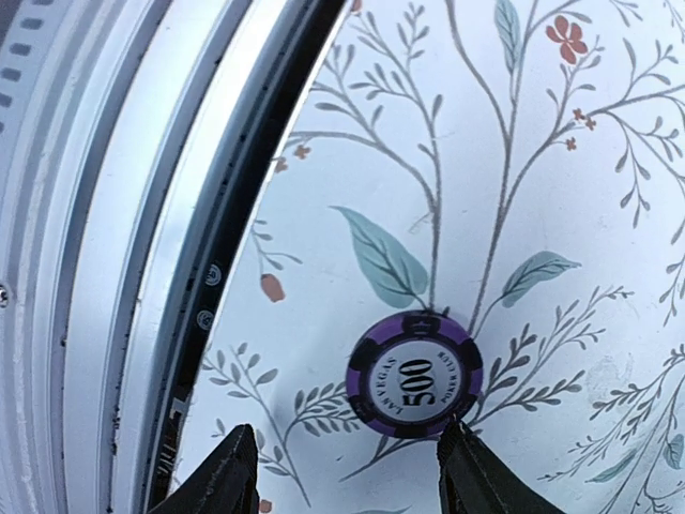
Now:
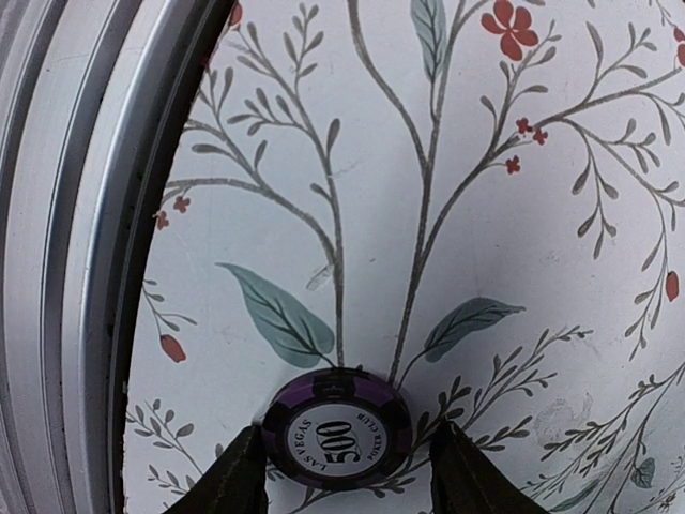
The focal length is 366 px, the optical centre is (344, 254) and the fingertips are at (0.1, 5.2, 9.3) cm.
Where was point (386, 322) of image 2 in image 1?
[472, 267]
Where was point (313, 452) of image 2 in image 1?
[392, 393]
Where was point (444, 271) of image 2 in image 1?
[520, 225]
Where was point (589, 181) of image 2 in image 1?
[627, 163]
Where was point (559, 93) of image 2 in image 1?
[604, 92]
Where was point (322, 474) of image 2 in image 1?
[397, 419]
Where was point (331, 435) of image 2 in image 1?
[412, 374]
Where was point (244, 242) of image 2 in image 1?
[357, 188]
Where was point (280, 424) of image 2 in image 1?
[367, 362]
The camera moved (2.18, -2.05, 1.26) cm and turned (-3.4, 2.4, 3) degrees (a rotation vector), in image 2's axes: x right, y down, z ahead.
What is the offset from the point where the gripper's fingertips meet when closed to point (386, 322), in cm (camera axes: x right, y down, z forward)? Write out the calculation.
Same point in image 1: (472, 267)
Lens distortion: small
Without the rotation = (472, 267) rotated by (3.4, -2.4, -3) degrees = (455, 239)
Parallax in y = 239 - 322 = -83 px
Pixels from centre = 239 - 254 = -15 px
Depth = (focal length * move down - pixels from centre * move ahead) / parallax = (366 * (-2.05) - (-15) * 1.26) / (-83) = (-750.3 - (-18.9)) / (-83) = -731.4 / (-83) = 8.8 cm
Right of the camera = (x - centre x) * depth / focal length = (386 - 344) * 8.8 / 366 = 1.0 cm
Down from the camera = (y - centre y) * depth / focal length = (322 - 254) * 8.8 / 366 = 1.6 cm
From the fingertips = (right, down, depth) - fingertips = (1.0, 1.6, 8.8) - (0.1, 5.2, 9.3) = (0.9, -3.6, -0.5) cm
Between the fingers? no
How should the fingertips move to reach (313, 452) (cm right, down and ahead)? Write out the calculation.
Same point in image 1: (392, 393)
Lens distortion: too large to triangulate
Depth by eye: about 8.7 cm
Right of the camera: about -0.8 cm
Down from the camera: about 5.2 cm
From the fingertips = (right, down, depth) - fingertips = (-0.8, 5.2, 8.7) - (0.1, 5.2, 9.3) = (-0.9, 0.0, -0.6) cm
Between the fingers? yes
